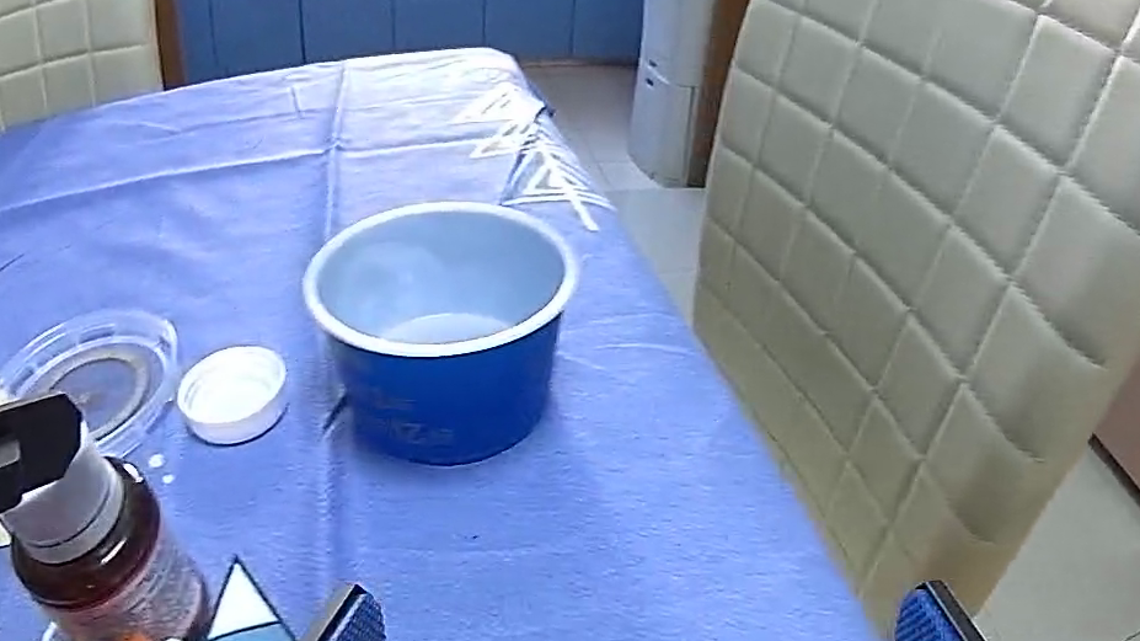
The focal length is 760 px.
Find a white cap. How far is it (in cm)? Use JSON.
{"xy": [75, 511], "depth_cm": 13.2}
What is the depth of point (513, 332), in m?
0.205
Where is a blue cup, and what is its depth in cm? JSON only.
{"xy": [438, 305], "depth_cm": 27.2}
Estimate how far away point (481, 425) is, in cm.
22.7
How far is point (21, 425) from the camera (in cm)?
10.7
